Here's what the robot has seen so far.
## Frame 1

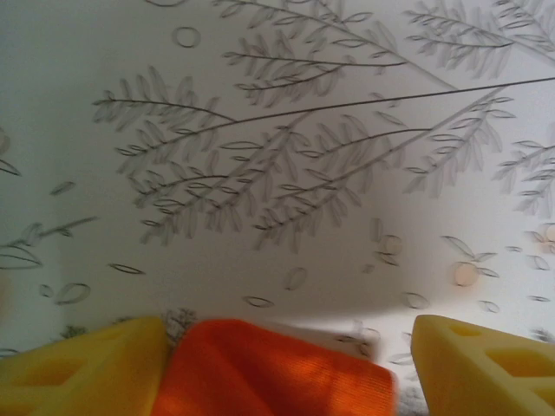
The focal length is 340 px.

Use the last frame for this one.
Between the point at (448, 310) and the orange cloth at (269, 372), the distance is 2.3 inches.
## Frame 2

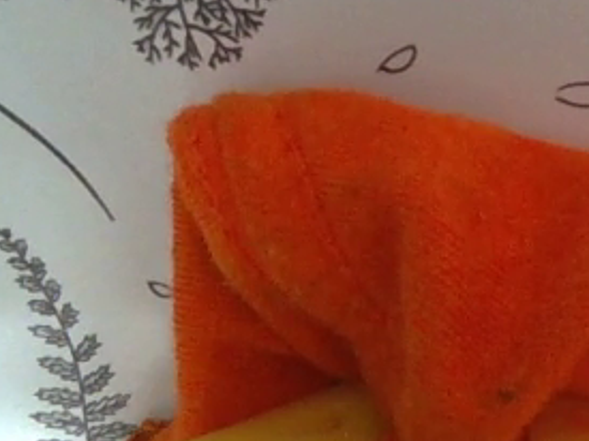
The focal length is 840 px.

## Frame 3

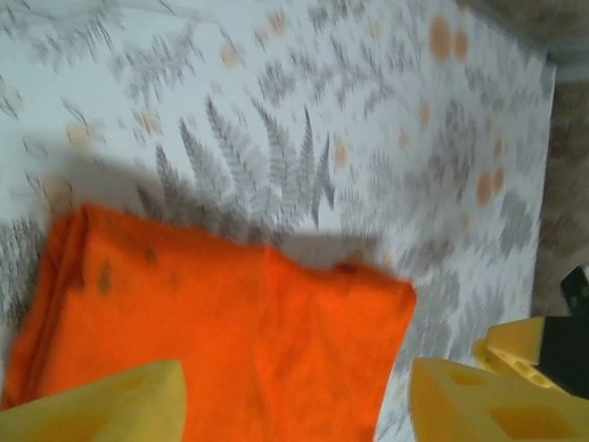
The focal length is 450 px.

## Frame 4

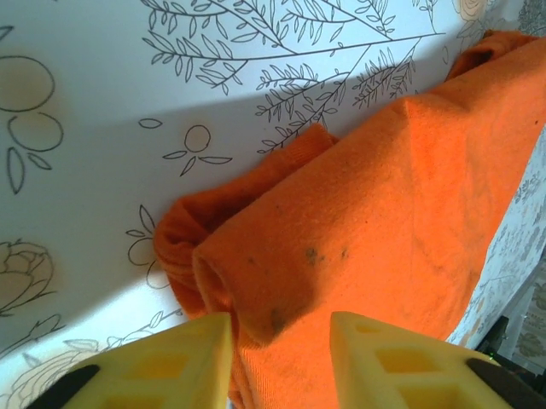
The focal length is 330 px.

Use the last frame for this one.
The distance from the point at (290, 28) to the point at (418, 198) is 3.8 inches.
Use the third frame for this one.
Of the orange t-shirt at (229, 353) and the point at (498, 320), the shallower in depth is the orange t-shirt at (229, 353).
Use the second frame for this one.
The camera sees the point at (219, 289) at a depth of 3.3 inches.
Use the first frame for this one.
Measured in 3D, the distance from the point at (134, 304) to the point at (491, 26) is 5.2 inches.
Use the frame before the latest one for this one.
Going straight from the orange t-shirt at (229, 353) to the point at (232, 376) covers 0.6 inches.
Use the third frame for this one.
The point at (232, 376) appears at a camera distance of 9.0 inches.
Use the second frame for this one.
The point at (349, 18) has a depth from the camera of 3.0 inches.
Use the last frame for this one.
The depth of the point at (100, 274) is 3.6 inches.
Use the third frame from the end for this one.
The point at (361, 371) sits 3.3 inches from the camera.
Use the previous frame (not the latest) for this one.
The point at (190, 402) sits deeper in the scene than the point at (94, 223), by 1.9 inches.
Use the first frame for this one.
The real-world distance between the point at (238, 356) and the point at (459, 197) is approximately 3.2 inches.
